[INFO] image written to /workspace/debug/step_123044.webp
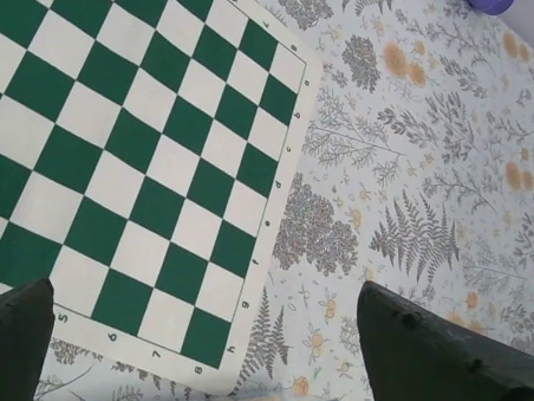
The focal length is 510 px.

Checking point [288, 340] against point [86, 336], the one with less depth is point [86, 336].
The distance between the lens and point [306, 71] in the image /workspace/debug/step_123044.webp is 50.3 cm.
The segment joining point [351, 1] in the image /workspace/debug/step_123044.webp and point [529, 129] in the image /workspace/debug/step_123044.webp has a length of 37.9 cm.
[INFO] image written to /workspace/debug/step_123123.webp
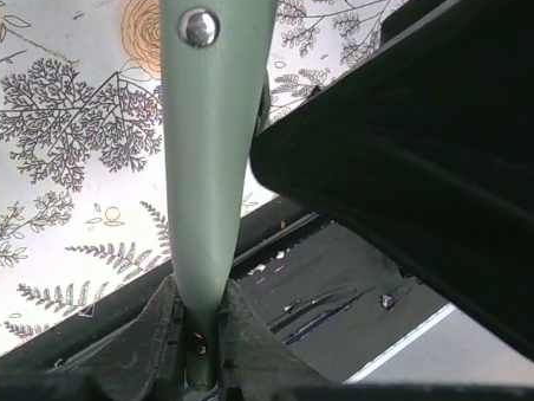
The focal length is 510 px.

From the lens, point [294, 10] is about 27.6 cm away.
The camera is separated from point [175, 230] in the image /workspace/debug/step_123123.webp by 10.5 cm.
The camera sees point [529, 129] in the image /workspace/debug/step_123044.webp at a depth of 78.8 cm.
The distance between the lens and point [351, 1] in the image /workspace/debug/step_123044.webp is 56.8 cm.
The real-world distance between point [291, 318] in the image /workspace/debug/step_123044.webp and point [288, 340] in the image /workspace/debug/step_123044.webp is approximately 1.8 cm.
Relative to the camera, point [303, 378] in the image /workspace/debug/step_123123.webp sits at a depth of 7.9 cm.
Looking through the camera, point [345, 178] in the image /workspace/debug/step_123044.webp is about 51.3 cm away.
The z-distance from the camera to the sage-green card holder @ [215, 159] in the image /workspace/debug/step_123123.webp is 9.7 cm.
